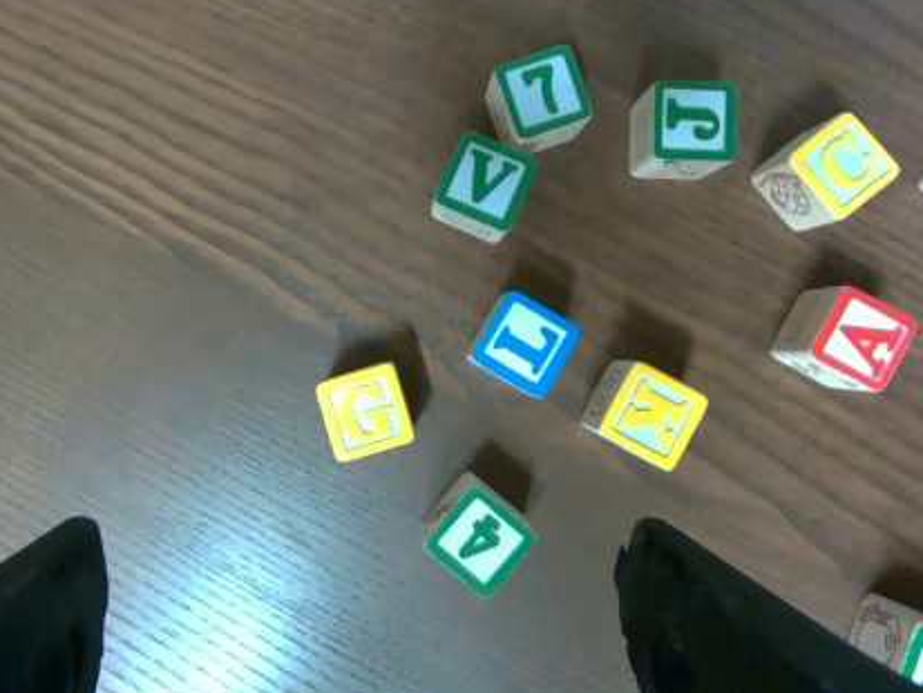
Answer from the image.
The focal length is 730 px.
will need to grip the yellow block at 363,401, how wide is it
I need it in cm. 2.9 centimetres
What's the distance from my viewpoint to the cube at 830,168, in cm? 26.1 centimetres
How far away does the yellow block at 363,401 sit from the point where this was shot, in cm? 26.7 centimetres
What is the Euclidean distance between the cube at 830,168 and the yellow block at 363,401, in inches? 7.5 inches
